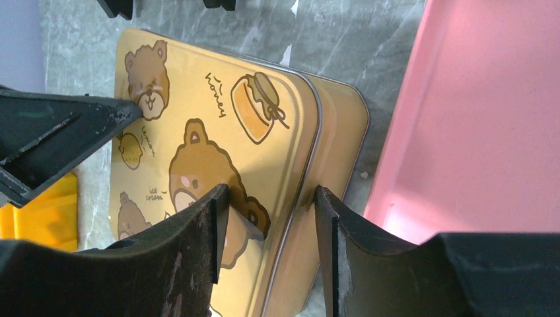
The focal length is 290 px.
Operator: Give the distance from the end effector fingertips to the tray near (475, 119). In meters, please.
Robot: Something like 0.105m.
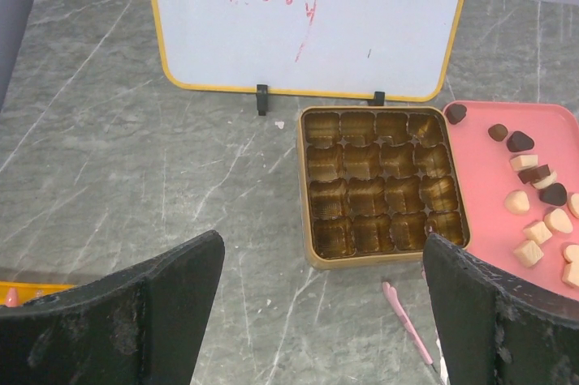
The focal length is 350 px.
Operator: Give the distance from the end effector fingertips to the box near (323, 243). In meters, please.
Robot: Something like 0.257m.
